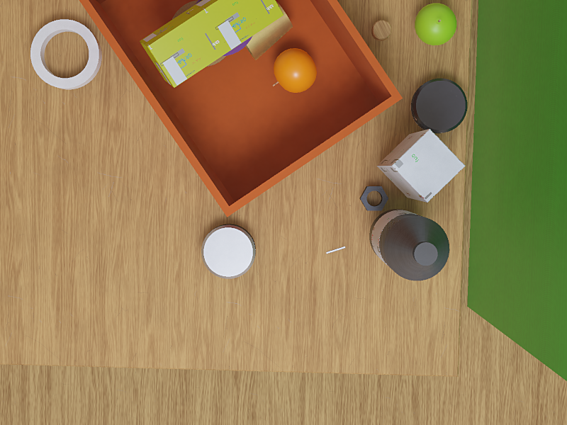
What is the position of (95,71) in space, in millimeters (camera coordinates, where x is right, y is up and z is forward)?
(-295, 221, 1495)

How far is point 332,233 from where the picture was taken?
5.001 ft

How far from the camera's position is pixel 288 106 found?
1.512m

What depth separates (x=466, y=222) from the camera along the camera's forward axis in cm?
240.7

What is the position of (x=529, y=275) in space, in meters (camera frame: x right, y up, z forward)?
(0.471, -0.121, 1.822)

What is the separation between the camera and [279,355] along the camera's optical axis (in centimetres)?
153.4

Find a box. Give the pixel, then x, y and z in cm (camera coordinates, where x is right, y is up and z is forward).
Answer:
(421, 166), at (18.9, 6.4, 130.9)

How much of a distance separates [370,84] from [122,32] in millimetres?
400

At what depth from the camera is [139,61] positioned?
1.508 meters

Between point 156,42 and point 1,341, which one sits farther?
point 1,341

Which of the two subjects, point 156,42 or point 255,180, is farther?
point 255,180

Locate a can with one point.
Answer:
(228, 251)

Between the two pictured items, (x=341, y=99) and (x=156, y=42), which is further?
(x=341, y=99)

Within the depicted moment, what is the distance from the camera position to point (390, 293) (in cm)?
152.9

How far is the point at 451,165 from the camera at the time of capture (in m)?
1.309

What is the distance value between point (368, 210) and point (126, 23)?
0.483 meters

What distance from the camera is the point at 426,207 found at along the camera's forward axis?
4.995ft

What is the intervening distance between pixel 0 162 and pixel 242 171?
1.269 feet

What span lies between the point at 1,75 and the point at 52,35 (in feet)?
0.347
